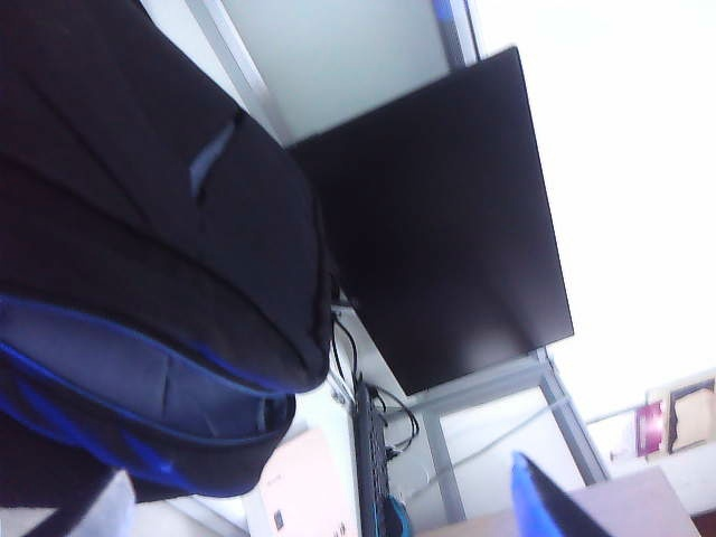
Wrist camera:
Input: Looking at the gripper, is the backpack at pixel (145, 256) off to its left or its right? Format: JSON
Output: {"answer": "left"}
